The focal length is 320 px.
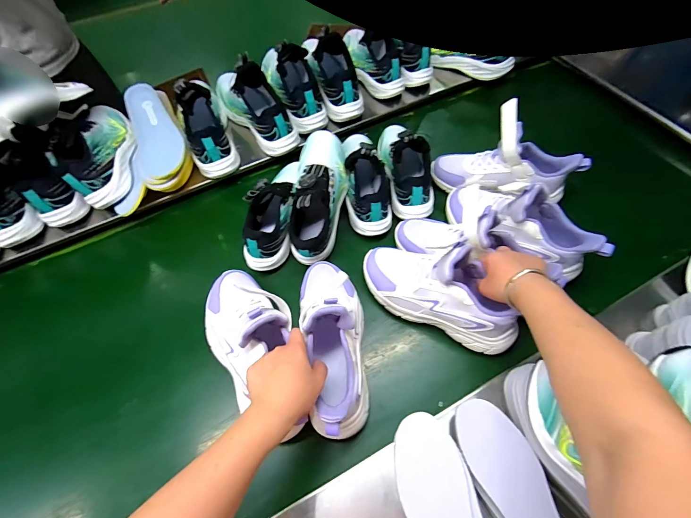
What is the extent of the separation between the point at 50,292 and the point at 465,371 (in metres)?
0.778

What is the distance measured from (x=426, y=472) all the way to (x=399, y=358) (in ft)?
0.514

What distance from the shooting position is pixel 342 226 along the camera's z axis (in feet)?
1.985

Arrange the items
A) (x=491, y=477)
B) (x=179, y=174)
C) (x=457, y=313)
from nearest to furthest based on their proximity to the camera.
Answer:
(x=491, y=477) < (x=457, y=313) < (x=179, y=174)

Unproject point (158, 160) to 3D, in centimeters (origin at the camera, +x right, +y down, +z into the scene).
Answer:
(-39.1, -20.7, 66.2)

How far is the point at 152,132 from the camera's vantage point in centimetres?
62.7

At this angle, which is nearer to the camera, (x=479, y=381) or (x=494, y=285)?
(x=494, y=285)

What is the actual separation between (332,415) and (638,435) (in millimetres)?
260

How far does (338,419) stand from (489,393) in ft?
0.722

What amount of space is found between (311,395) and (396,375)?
17.9 centimetres

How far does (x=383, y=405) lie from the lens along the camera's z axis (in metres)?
0.460

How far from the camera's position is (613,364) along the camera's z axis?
0.743ft

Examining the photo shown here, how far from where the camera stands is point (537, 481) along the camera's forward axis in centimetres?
35.3

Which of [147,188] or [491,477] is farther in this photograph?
[147,188]

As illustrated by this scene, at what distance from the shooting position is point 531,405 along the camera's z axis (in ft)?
1.108

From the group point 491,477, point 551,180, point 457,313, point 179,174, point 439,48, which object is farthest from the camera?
point 439,48

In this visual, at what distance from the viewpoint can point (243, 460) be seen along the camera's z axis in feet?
0.893

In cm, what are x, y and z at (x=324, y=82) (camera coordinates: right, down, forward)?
(-4.4, -36.9, 66.2)

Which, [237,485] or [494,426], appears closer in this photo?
[237,485]

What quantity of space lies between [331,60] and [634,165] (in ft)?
2.496

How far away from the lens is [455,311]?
44.1 centimetres

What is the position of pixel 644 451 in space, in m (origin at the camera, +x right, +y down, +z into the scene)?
(0.171, 0.110, 0.180)

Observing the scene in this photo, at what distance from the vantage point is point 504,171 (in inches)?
21.75
